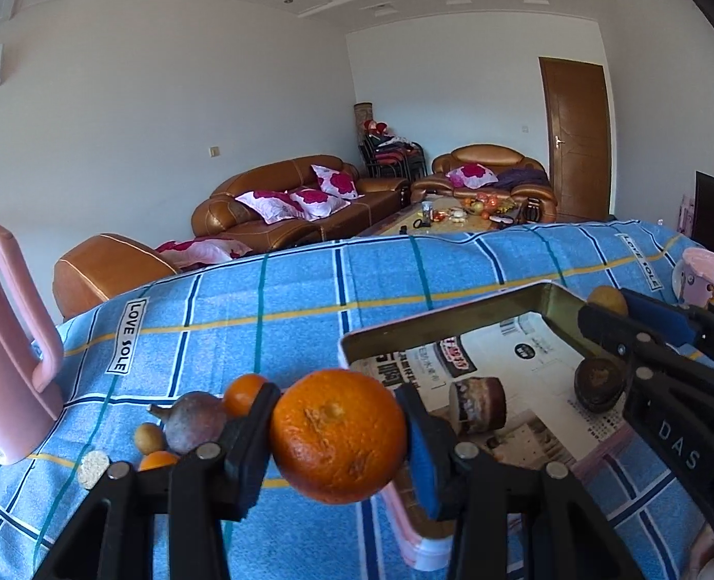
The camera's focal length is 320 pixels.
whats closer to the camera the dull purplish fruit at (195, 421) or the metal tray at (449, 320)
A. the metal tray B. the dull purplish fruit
B
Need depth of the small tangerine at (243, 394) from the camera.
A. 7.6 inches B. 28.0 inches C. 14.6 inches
A
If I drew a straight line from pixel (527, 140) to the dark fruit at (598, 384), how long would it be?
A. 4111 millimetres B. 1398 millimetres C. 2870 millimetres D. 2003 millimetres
A
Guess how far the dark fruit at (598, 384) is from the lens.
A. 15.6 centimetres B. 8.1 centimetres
A
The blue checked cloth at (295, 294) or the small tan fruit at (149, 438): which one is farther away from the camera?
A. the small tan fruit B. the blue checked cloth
B
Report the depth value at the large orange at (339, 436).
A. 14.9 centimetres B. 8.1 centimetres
B
